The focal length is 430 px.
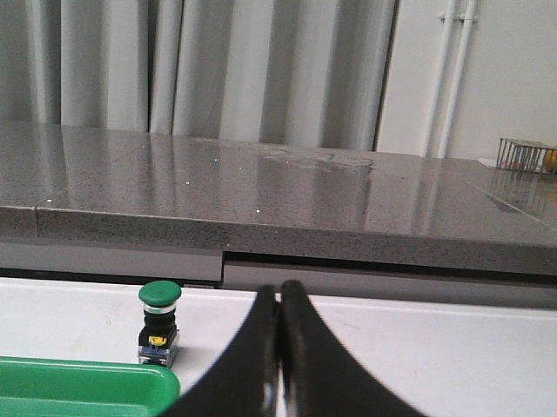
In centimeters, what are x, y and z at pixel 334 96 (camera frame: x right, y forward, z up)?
(15.4, 112.4, 26.6)

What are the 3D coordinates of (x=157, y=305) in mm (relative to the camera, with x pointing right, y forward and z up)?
(-107, 388, -97)

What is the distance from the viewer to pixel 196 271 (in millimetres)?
566

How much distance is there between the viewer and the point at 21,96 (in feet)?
3.680

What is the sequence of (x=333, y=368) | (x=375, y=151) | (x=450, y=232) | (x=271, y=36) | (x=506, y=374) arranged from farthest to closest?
(x=375, y=151) → (x=271, y=36) → (x=450, y=232) → (x=506, y=374) → (x=333, y=368)

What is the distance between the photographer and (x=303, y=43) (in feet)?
3.652

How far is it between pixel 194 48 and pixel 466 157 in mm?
762

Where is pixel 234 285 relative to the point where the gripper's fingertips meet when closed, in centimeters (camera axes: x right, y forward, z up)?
(-5.8, 45.9, -8.5)

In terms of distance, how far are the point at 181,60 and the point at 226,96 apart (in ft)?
0.486

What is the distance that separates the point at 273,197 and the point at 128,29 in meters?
0.665

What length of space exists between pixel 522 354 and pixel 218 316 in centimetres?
34.9

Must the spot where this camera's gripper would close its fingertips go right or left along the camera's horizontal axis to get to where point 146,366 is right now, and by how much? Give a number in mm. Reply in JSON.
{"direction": "left", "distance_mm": 115}

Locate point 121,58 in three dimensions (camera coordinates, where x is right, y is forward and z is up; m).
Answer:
(-0.381, 1.067, 0.346)

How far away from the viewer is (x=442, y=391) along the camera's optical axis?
41.8 centimetres

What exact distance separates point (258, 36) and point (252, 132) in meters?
0.240

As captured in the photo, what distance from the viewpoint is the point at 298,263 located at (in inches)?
22.49

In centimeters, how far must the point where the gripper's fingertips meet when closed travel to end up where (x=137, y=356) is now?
36.3

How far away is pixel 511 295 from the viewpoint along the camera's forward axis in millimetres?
585

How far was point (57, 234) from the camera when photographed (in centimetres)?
52.9

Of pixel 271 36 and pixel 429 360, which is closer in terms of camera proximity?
pixel 429 360

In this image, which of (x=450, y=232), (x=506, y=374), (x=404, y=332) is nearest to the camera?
(x=506, y=374)

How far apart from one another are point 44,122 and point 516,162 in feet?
3.901

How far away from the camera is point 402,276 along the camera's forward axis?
57.7cm

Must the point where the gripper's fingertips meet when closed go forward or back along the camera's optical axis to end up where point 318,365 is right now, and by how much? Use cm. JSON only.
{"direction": "back", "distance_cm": 4.2}

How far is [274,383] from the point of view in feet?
0.230

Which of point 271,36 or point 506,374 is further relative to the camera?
point 271,36

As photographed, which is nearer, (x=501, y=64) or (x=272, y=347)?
(x=272, y=347)
